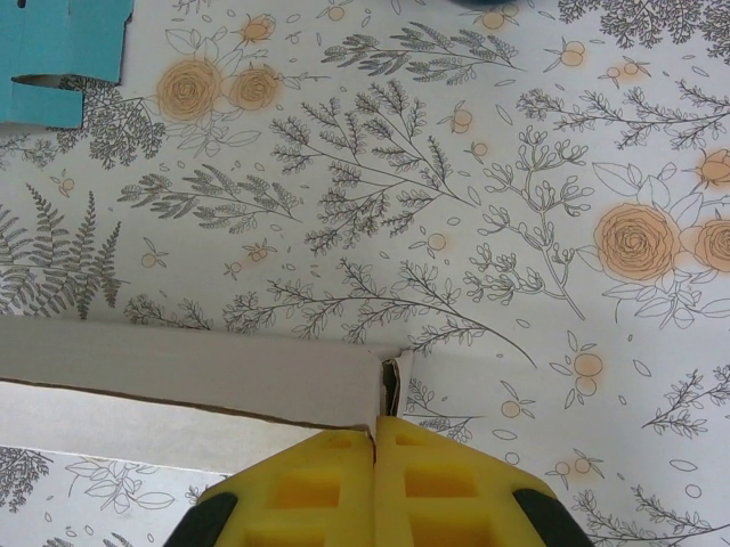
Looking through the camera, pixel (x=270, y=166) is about 24.9 cm away.
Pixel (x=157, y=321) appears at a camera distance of 24.3 cm.
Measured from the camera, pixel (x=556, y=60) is 23.7 cm away.
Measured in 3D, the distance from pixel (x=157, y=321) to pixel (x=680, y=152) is 28.7 cm.
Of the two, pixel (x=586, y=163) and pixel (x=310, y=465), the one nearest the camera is pixel (x=310, y=465).
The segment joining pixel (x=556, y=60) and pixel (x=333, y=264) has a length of 16.2 cm.
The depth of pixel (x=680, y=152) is 22.2 cm.
